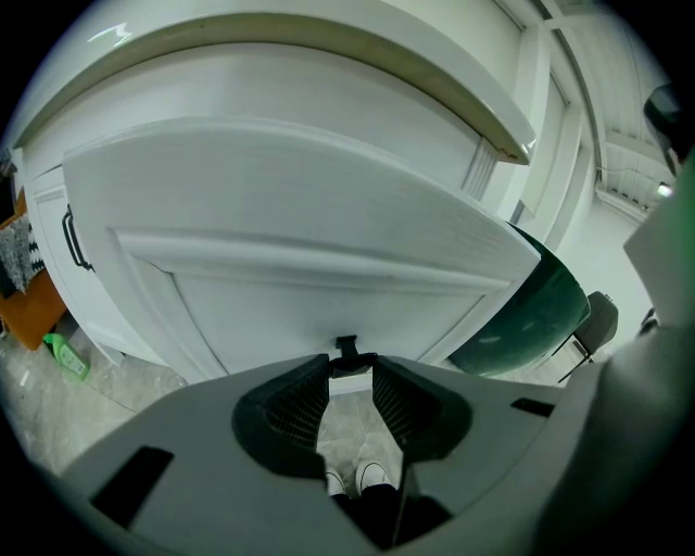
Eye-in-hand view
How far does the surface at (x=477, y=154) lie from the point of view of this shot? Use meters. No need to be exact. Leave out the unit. 0.15
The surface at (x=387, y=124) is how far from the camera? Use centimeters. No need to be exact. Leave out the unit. 13
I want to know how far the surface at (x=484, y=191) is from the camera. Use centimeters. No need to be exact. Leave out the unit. 18
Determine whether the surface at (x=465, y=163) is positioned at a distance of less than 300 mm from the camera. Yes.
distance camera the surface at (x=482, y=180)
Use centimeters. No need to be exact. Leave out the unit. 17
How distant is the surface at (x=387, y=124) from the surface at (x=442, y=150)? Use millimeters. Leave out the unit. 70
